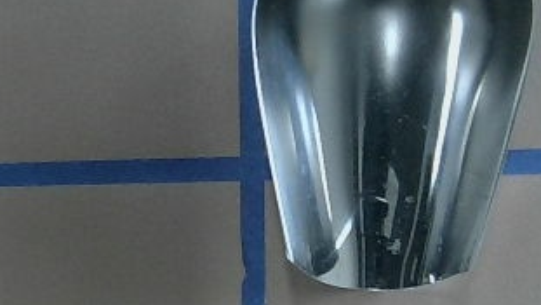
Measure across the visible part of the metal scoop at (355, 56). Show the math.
Real size ≈ 10.0 cm
Edges: (254, 56), (526, 56)
Size in pixels = 526 − 254 = 272 px
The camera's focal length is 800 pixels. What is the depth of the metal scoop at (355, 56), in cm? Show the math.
Distance from the camera = focal length × real size ÷ size in pixels = 800 × 10.0 ÷ 272 = 29.4 cm
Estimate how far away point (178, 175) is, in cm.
33.2
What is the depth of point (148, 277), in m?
0.334
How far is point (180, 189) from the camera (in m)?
0.332
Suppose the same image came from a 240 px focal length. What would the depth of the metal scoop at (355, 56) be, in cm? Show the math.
Distance from the camera = focal length × real size ÷ size in pixels = 240 × 10.0 ÷ 272 = 8.8 cm
